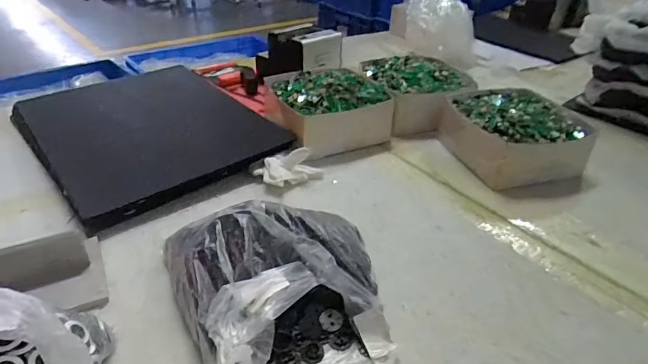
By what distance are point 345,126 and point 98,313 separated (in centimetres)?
50.0

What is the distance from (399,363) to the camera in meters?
0.471

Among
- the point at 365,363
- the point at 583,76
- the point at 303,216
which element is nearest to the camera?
the point at 365,363

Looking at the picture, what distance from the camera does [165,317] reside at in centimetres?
50.6

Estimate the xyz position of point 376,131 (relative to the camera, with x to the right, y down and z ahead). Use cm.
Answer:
(10.1, -9.9, 84.9)

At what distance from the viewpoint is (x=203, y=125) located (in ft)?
2.604

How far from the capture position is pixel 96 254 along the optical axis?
582 millimetres

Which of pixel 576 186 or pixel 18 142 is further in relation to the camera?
pixel 18 142

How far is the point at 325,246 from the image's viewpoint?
0.519 metres

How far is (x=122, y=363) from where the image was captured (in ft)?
1.496

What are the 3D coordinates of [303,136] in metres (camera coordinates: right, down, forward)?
(-0.037, -0.080, 0.778)

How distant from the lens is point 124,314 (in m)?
0.508

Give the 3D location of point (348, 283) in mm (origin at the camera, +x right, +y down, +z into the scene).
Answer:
(28, 114, 493)

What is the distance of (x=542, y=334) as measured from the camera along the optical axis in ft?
1.730

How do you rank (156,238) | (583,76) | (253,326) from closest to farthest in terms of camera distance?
(253,326)
(156,238)
(583,76)

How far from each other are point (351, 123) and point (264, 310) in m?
0.473

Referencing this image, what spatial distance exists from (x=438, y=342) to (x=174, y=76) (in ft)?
2.466

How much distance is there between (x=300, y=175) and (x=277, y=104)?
187mm

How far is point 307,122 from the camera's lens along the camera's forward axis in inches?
30.26

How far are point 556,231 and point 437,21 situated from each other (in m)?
0.727

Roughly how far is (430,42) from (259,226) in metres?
0.922

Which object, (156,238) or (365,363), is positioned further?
(156,238)

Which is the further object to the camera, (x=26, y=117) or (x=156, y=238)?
(x=26, y=117)
